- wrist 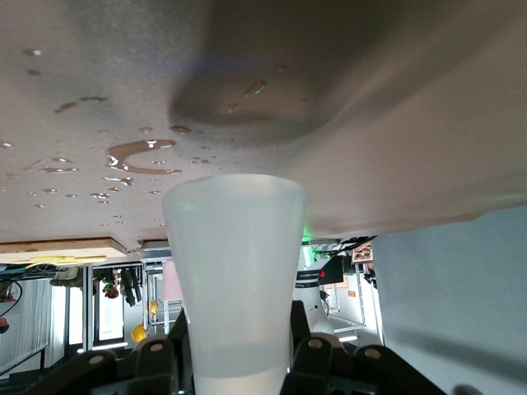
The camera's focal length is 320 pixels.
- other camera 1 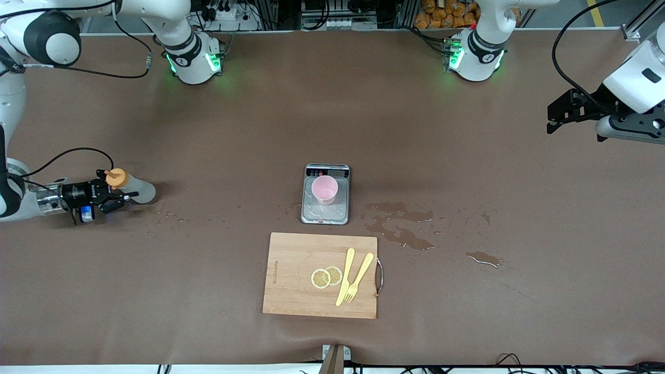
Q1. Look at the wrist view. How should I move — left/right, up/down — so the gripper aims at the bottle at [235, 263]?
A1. 0.1 cm left, then 3.9 cm up.

